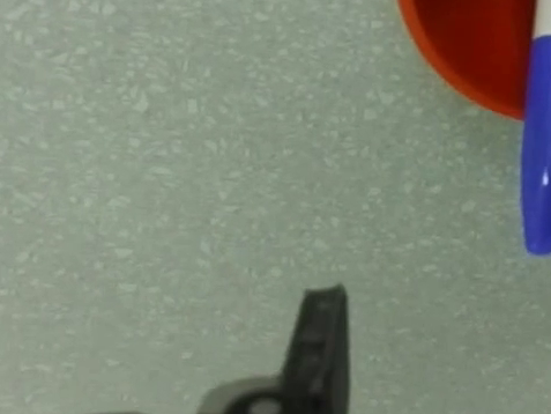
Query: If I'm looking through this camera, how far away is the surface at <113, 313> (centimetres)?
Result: About 40.2 centimetres from the camera.
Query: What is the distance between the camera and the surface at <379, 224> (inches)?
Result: Depth: 13.8 inches.
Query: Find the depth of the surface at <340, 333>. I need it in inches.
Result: It's 5.7 inches away.
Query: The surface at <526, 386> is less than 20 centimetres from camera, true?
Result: Nope
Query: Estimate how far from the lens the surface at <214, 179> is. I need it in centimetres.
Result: It's 34.2 centimetres away.
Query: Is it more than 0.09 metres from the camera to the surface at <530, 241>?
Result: Yep
